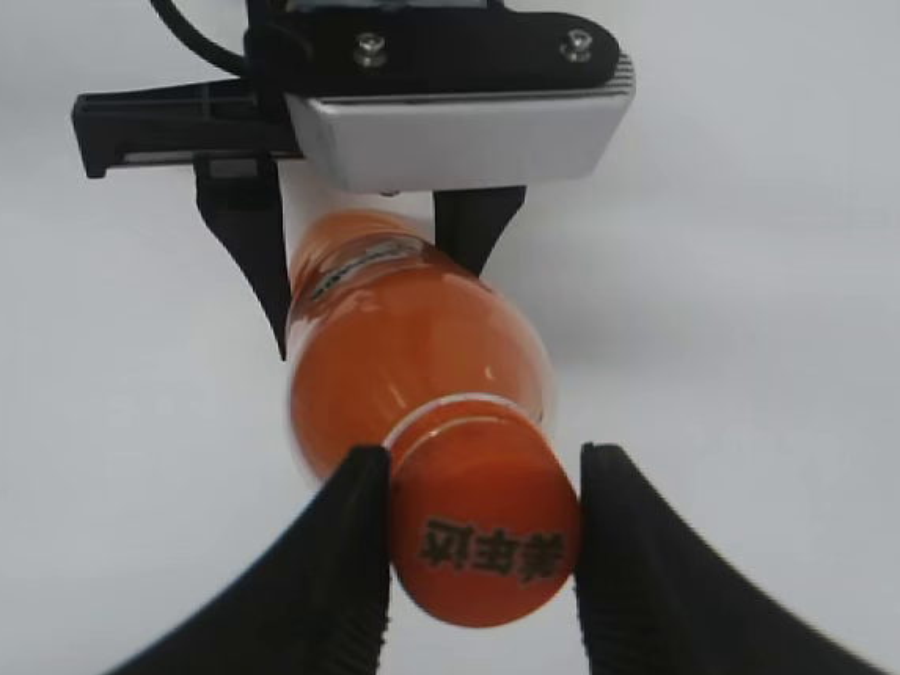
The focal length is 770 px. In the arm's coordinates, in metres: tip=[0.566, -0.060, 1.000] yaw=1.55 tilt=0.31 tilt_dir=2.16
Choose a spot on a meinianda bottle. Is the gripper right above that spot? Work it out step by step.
Meinianda bottle: pixel (401, 350)
Spot straight below the gripper: (488, 509)
Error right in the picture ≈ -0.008 m
Error up in the picture ≈ 0.019 m
Picture right, in the arm's axes = (cos(yaw), sin(yaw)) = (cos(1.55), sin(1.55)) = (0.021, 1.000)
Picture up, in the arm's axes = (-sin(yaw), cos(yaw)) = (-1.000, 0.021)
Move = error right × picture right + error up × picture up = -0.008 × (0.021, 1.000) + 0.019 × (-1.000, 0.021) = (-0.019, -0.008) m
Goal = tip + move = (0.566, -0.060) + (-0.019, -0.008) = (0.547, -0.068) m
Length of the move = √((-0.019)² + (-0.008)²) = 0.021 m
Lined up (within 0.02 m)? 0.021 ≥ 0.02, so no
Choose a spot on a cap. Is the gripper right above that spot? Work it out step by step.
Cap: pixel (479, 539)
Spot straight below the gripper: (488, 509)
Error right in the picture ≈ -0.005 m
Error up in the picture ≈ 0.002 m
Picture right, in the arm's axes = (cos(yaw), sin(yaw)) = (cos(1.55), sin(1.55)) = (0.021, 1.000)
Picture up, in the arm's axes = (-sin(yaw), cos(yaw)) = (-1.000, 0.021)
Move = error right × picture right + error up × picture up = -0.005 × (0.021, 1.000) + 0.002 × (-1.000, 0.021) = (-0.002, -0.005) m
Goal = tip + move = (0.566, -0.060) + (-0.002, -0.005) = (0.564, -0.065) m
Length of the move = √((-0.002)² + (-0.005)²) = 0.005 m
Lined up (within 0.02 m)? 0.005 < 0.02, so yes
